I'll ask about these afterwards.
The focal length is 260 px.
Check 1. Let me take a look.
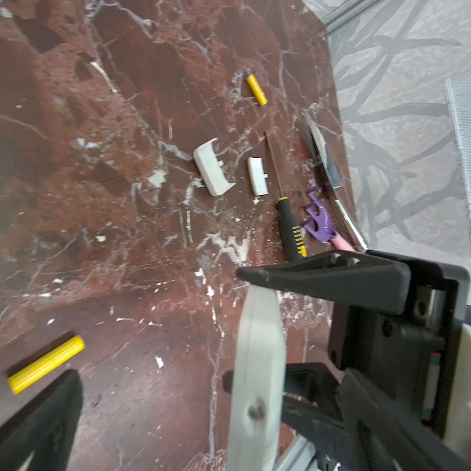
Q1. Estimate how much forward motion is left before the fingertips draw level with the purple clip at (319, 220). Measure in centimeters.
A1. ~37.8 cm

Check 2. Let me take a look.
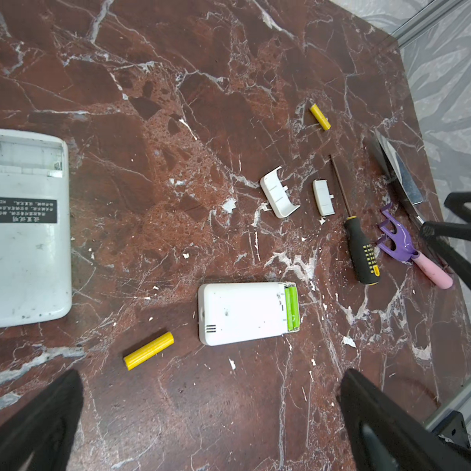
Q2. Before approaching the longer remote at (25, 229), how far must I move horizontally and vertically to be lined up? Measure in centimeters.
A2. left by 13.2 cm and up by 0.6 cm

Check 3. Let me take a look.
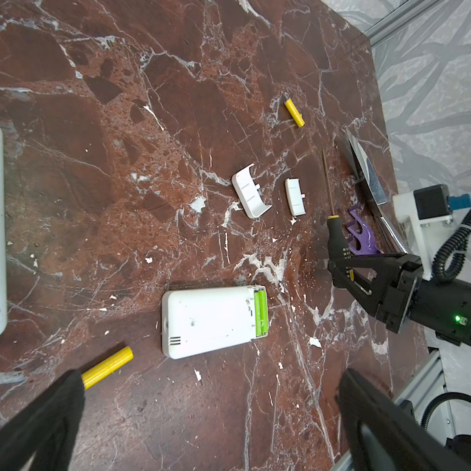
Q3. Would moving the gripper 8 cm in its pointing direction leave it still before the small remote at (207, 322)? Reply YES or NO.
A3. YES

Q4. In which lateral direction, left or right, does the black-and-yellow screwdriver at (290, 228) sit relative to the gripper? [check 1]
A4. right

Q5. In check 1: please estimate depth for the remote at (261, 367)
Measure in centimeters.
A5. ~8.4 cm

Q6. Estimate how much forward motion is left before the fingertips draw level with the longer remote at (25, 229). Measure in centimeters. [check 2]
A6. ~11.2 cm

